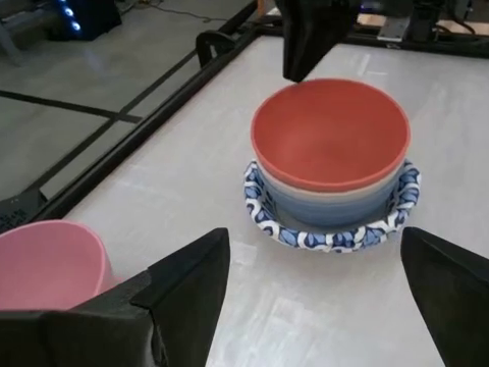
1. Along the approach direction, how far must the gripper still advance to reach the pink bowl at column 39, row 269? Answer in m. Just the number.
0.175
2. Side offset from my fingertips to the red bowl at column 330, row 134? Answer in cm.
right by 4.2
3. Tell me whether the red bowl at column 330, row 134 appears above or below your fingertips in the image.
above
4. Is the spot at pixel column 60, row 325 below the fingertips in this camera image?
yes
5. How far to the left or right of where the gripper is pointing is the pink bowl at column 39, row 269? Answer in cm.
left by 25.1
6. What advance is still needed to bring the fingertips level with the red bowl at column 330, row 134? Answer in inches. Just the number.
11.3
